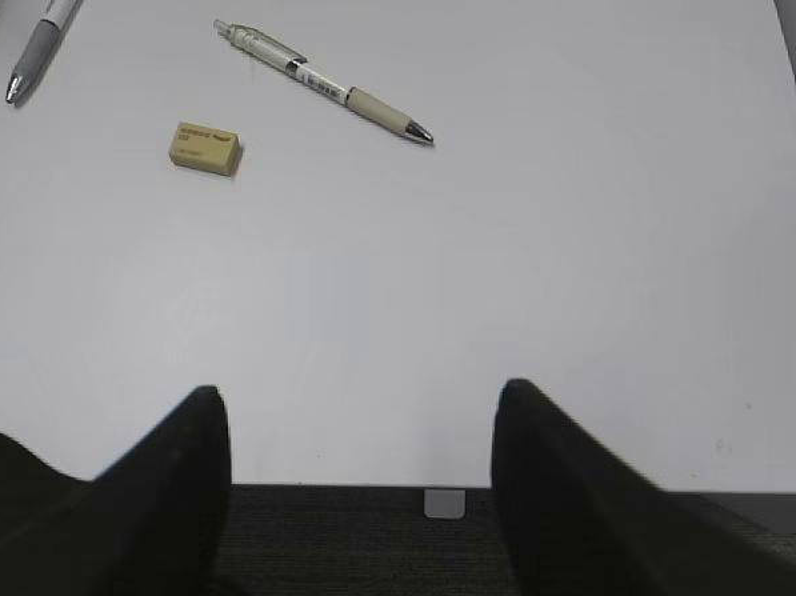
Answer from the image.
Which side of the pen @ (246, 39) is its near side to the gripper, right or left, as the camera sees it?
right

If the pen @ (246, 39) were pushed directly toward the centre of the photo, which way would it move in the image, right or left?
right

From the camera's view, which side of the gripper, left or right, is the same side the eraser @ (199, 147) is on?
left

